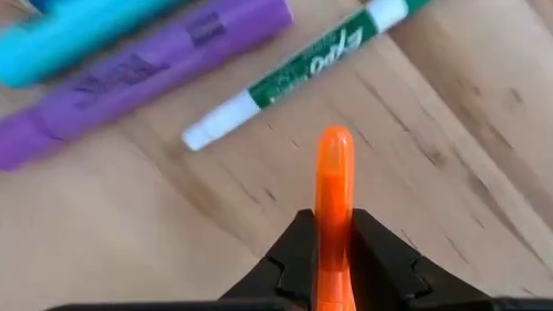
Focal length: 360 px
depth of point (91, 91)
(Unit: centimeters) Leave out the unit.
12.0
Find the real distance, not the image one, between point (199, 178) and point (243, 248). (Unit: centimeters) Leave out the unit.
3.3
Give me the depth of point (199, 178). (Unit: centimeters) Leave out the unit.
14.0
